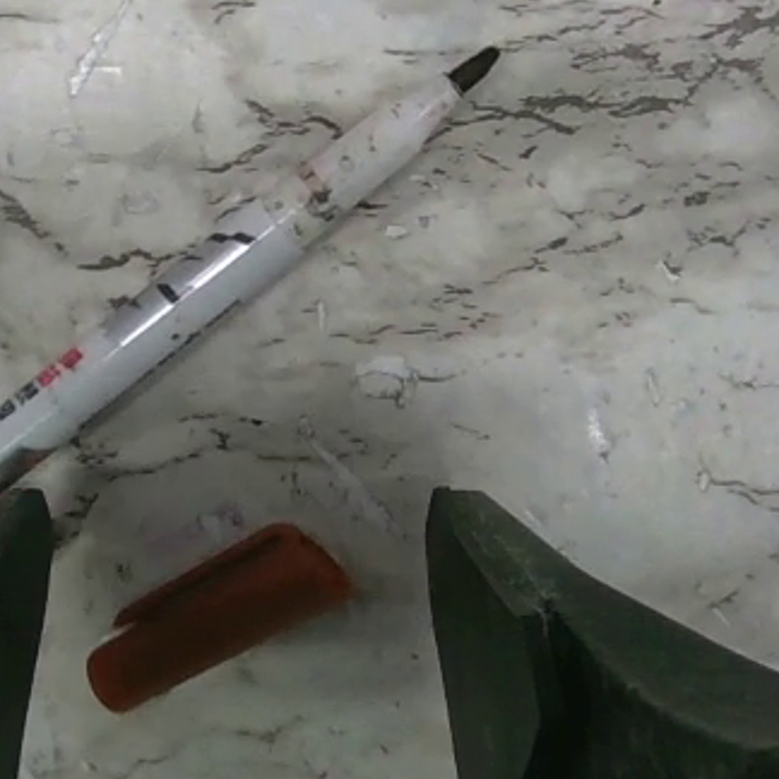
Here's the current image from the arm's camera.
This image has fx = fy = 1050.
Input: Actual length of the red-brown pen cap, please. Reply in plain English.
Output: About 1.7 inches.
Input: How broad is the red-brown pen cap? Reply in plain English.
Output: roughly 0.6 inches
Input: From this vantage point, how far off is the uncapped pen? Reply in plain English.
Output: About 5.6 inches from the camera.
